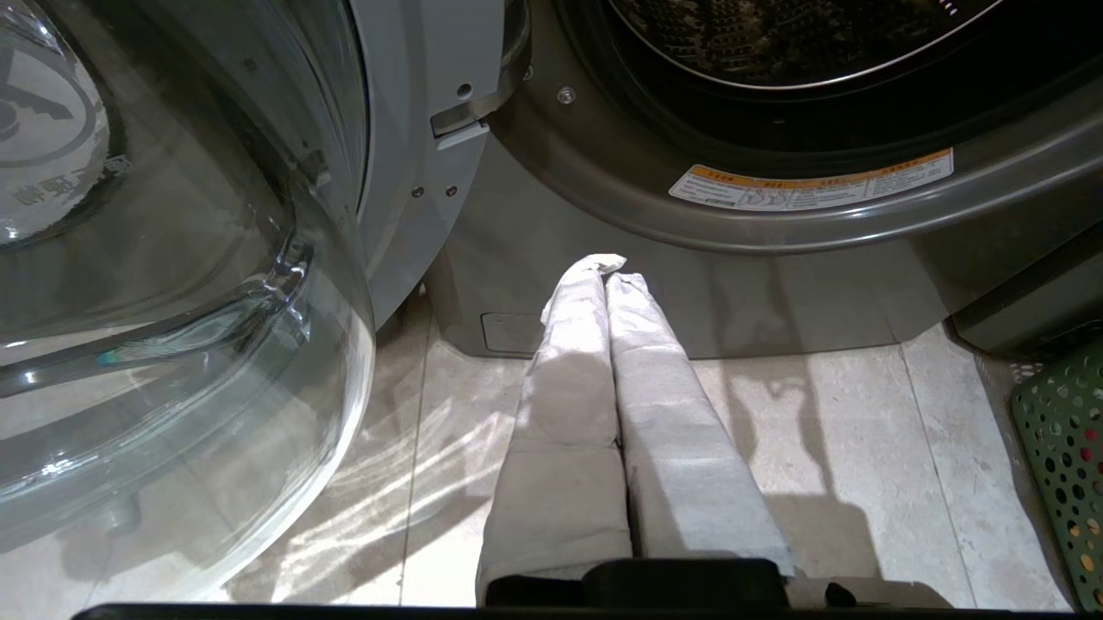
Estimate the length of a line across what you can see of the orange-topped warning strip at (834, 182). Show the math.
Real span ≈ 24.6 cm
Opposite edges: (669, 193), (950, 175)
Span in the image = √((950 − 669)² + (193 − 175)²) = 282 px
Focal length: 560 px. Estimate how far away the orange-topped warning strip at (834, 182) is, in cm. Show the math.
Distance = focal length × real span ÷ span in the image = 560 × 24.6 ÷ 282 = 48.9 cm
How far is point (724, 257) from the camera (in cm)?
53.2
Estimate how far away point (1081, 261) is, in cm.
60.7
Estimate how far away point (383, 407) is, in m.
0.74
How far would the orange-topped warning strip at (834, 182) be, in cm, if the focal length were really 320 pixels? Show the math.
Distance = focal length × real span ÷ span in the image = 320 × 24.6 ÷ 282 = 27.9 cm
